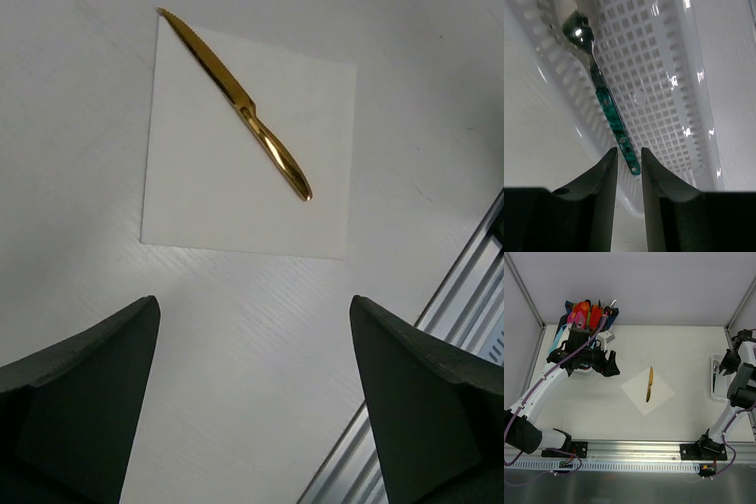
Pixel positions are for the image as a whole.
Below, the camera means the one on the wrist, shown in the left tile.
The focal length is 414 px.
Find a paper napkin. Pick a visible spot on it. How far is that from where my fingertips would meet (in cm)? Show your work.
Where the fingertips would meet: at (252, 306), depth ≈ 14.9 cm
Paper napkin: at (203, 178), depth ≈ 36.8 cm
Forward = object depth − fingertip depth = 36.8 − 14.9 = 21.9 cm
Right of the fingertips ≈ -4.7 cm
Down from the fingertips ≈ -8.8 cm
Straight-line distance = √(forward² + right² + down²) = √(21.9² + (-4.7)² + (-8.8)²) = 24.1 cm
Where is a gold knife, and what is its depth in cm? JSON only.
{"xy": [239, 100], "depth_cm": 37.8}
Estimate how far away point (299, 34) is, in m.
0.403
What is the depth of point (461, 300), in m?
0.469
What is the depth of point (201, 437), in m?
0.363
